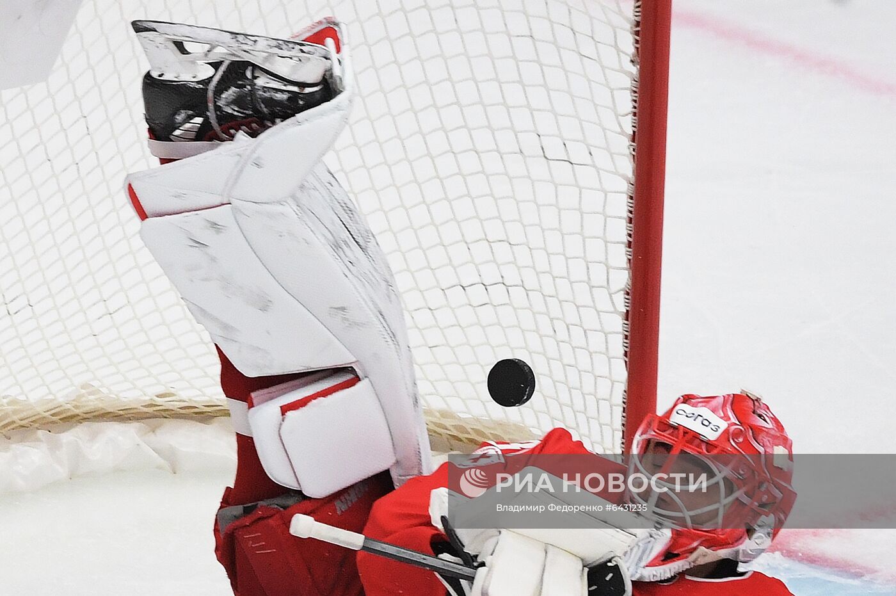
The real-world width of the red goalie helmet located at [723, 482] is close to 0.3 meters.
The camera sees the hockey stick located at [376, 548] at a depth of 2.0 meters.
The distance between the camera and the red goalie helmet located at [723, 482] comes out to 2.2 meters.
